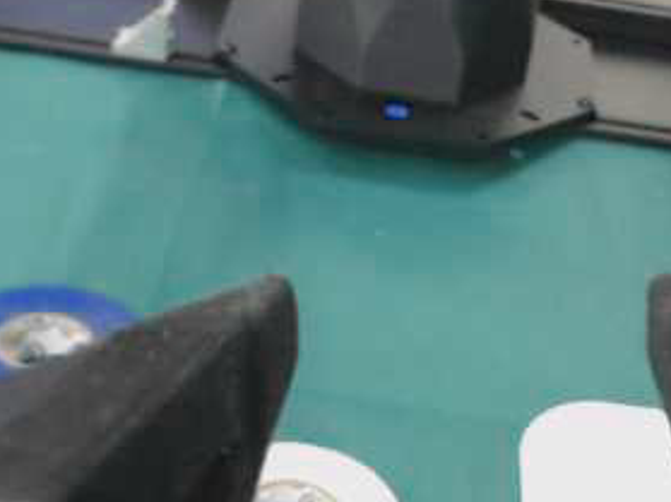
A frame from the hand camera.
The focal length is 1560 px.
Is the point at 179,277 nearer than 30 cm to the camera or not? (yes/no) No.
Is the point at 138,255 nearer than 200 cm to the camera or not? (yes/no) Yes.
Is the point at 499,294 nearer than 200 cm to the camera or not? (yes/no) Yes.
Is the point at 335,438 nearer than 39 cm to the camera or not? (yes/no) No.
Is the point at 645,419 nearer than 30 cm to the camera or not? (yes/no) No.
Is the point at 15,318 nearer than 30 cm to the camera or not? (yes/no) No.
